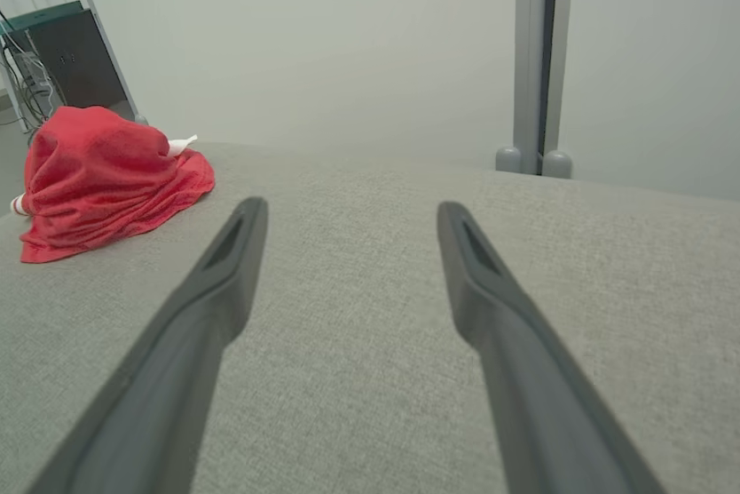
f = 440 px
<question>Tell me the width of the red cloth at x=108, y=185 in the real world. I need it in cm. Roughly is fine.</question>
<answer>11 centimeters</answer>
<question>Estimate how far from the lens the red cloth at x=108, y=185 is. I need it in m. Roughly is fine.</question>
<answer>0.36 meters</answer>
